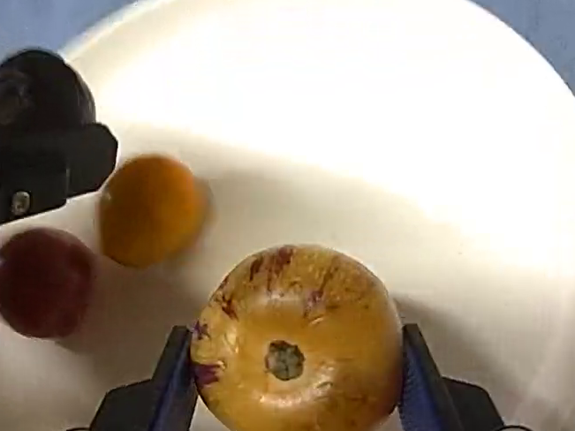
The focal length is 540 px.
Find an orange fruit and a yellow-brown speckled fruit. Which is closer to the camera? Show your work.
Orange fruit: pixel (152, 209), depth ≈ 17.9 cm
Yellow-brown speckled fruit: pixel (294, 352), depth ≈ 9.9 cm
Compare the depths: 9.9 < 17.9
Answer: yellow-brown speckled fruit
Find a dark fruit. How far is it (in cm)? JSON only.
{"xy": [43, 277], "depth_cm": 17.3}
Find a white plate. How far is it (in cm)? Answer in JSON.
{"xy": [352, 109], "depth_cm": 21.4}
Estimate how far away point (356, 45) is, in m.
0.22
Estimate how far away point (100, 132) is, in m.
0.13
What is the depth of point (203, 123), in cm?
23.0
